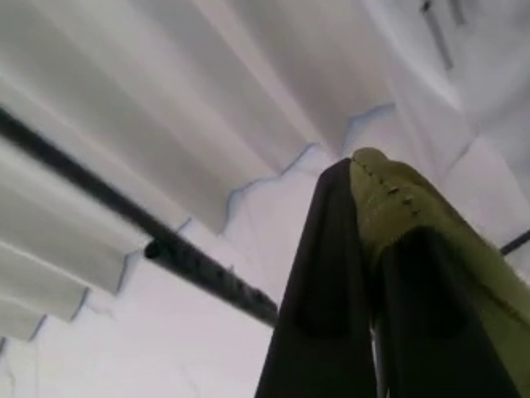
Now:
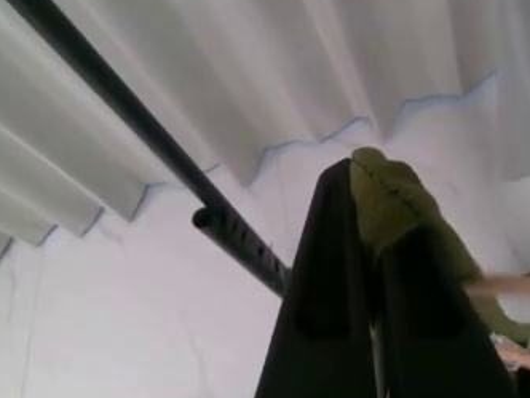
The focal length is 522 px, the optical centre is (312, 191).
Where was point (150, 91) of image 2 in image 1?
[106, 162]
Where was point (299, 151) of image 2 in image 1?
[263, 187]
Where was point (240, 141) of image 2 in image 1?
[204, 191]
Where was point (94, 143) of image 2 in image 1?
[65, 224]
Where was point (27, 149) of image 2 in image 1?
[0, 243]
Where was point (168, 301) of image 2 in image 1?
[166, 361]
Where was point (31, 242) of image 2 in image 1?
[23, 337]
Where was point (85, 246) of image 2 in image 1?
[77, 329]
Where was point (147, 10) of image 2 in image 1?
[86, 87]
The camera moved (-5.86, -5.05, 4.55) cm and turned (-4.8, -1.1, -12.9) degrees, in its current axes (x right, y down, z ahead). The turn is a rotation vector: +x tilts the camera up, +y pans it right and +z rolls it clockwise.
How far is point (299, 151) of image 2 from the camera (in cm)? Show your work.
Same point in image 1: (263, 187)
Lens distortion: small
With the camera's turn undone = (263, 187) rotated by (4.8, 1.1, 12.9) degrees = (280, 134)
Shift in x = 280 - 299 = -19 px
Pixels from centre = 280 - 312 = -32 px
Depth = (focal length · move right - pixels from centre · move ahead) / shift = (522 · (-5.86) - (-32) · 4.55) / (-19) = (-3058.92 - (-145.6)) / (-19) = -2913.32 / (-19) = 153.3 cm
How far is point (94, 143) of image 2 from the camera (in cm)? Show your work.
Same point in image 1: (65, 224)
Lens distortion: small
With the camera's turn undone = (65, 224) rotated by (4.8, 1.1, 12.9) degrees = (80, 126)
Shift in y = 126 - 143 = -17 px
Pixels from centre = 126 - 191 = -65 px
Depth = (focal length · move down - pixels from centre · move ahead) / shift = (522 · (-5.05) - (-65) · 4.55) / (-17) = (-2636.1 - (-295.75)) / (-17) = -2340.35 / (-17) = 137.7 cm
